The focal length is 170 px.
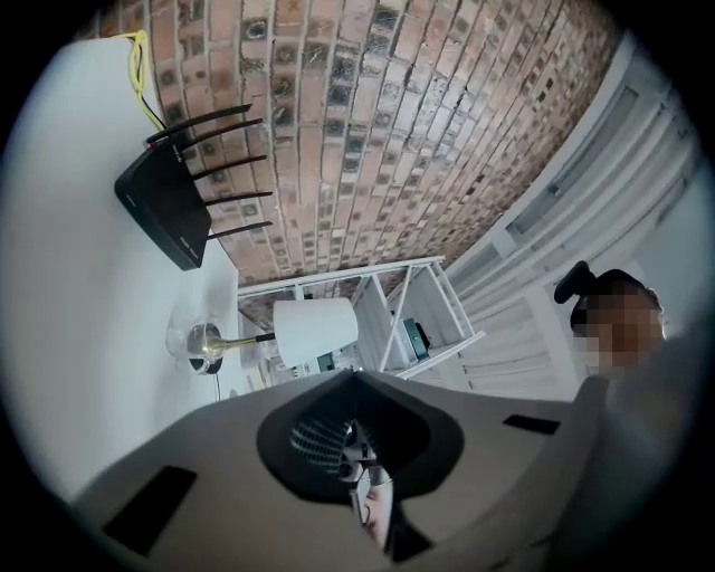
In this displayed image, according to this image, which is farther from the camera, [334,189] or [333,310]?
[334,189]

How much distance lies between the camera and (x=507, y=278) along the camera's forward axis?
1334 mm

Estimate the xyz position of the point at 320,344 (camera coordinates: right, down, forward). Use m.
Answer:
(-0.087, 0.155, 0.400)

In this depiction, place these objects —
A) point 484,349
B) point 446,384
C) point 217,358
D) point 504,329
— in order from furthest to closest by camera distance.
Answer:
1. point 446,384
2. point 484,349
3. point 504,329
4. point 217,358

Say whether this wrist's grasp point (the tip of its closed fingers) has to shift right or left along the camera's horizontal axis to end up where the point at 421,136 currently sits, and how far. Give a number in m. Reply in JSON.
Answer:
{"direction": "right", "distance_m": 0.225}

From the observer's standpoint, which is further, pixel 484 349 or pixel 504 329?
pixel 484 349

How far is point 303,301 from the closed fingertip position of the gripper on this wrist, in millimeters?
369

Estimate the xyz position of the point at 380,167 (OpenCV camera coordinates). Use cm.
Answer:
(9.2, -42.0, 54.4)

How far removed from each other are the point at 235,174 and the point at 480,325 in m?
3.035

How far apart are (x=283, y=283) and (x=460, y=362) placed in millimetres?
3181

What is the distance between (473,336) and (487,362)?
182.1cm

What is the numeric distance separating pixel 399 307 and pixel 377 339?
390 mm

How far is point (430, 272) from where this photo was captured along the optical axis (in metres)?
1.285

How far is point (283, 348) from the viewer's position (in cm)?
35.2

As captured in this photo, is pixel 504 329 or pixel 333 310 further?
pixel 504 329

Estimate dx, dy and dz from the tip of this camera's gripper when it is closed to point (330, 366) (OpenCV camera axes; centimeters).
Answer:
(-13.8, 38.9, 71.3)

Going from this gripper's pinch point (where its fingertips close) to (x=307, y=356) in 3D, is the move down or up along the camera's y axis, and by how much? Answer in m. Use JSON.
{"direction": "down", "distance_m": 0.135}

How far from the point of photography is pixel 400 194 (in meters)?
0.690

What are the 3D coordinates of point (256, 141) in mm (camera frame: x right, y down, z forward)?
(-271, -388, 344)

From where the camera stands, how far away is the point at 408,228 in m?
0.932

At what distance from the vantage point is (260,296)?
109.8cm

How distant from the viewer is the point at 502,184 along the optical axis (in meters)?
0.760

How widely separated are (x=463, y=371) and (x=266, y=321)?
319.5 cm

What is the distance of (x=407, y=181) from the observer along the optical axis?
2.071 ft

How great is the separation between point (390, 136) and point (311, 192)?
333 millimetres

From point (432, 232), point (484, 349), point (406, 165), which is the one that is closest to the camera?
point (406, 165)

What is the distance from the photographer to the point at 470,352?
237.3 cm
